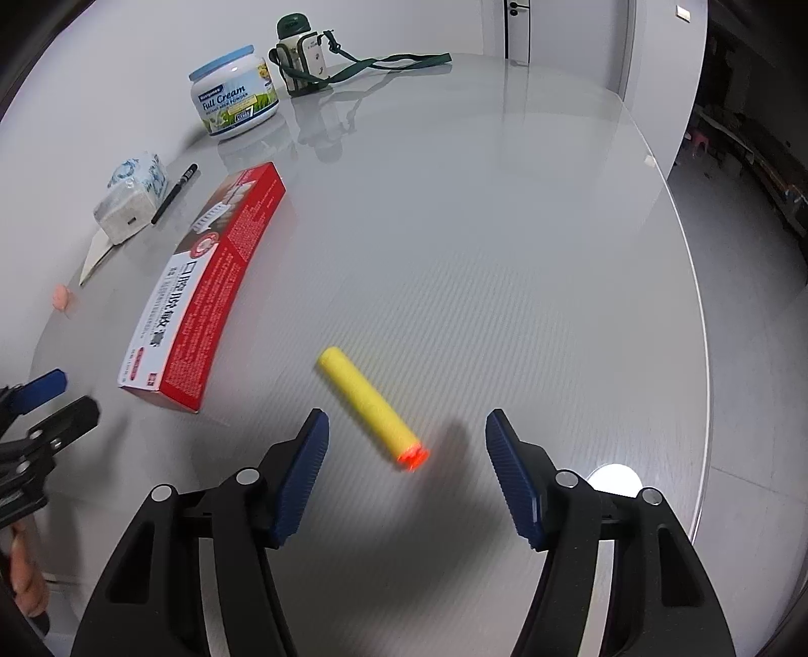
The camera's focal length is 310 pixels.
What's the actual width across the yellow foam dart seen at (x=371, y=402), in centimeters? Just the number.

1.4

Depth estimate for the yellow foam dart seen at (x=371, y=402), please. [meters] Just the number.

0.134

